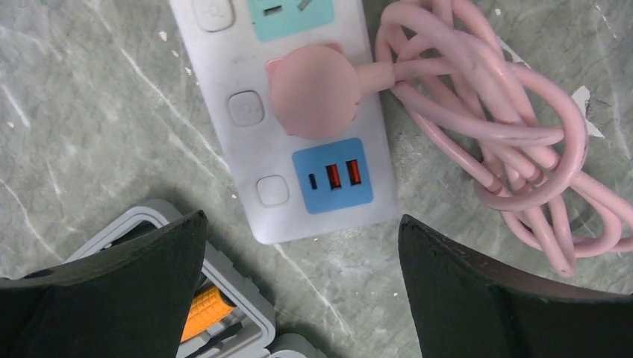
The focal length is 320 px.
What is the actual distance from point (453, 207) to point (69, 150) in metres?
0.234

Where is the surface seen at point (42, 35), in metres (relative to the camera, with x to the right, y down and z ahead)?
(-0.145, -0.077, 0.169)

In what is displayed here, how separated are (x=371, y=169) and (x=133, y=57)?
13.9 centimetres

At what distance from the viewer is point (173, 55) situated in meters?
0.170

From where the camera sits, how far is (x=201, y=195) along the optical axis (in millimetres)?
199

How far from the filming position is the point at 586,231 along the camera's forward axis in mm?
195

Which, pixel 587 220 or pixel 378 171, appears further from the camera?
pixel 587 220

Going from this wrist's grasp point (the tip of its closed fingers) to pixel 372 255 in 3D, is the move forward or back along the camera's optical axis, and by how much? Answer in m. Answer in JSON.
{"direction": "forward", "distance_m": 0.059}

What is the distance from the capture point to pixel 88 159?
194 mm

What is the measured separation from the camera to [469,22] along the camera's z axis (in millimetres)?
132

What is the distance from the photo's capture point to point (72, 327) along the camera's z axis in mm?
66

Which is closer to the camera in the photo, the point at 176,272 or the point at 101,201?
the point at 176,272

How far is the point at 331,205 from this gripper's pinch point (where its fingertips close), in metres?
0.020

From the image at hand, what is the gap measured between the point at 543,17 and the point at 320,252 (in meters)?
0.174

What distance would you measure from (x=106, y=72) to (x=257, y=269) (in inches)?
5.80

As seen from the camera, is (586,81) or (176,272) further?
(586,81)

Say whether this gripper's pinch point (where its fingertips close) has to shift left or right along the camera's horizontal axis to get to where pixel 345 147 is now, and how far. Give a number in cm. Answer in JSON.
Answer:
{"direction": "right", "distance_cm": 2.0}

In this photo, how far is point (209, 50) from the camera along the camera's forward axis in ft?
0.455

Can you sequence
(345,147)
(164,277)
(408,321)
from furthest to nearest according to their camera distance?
(408,321) → (345,147) → (164,277)

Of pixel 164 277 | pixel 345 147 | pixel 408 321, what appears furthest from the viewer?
pixel 408 321

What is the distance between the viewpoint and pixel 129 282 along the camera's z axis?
87 millimetres

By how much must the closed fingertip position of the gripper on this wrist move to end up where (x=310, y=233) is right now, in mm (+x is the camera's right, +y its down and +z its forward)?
(3, 10, 19)

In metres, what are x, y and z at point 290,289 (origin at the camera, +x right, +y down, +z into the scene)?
(-0.018, 0.074, 0.222)

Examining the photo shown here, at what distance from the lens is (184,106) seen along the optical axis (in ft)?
0.588

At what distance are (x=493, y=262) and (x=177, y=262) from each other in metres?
0.103

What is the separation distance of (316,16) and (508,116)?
0.281ft

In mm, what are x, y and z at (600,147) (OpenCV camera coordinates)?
(157, -19, 176)
